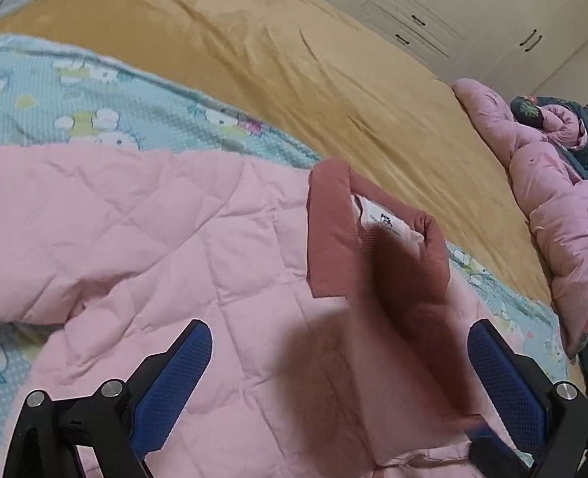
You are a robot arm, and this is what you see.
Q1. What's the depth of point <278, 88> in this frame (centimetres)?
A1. approx. 50 centimeters

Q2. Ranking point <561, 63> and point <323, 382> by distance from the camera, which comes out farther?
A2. point <561, 63>

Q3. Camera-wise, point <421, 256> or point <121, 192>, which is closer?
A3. point <121, 192>

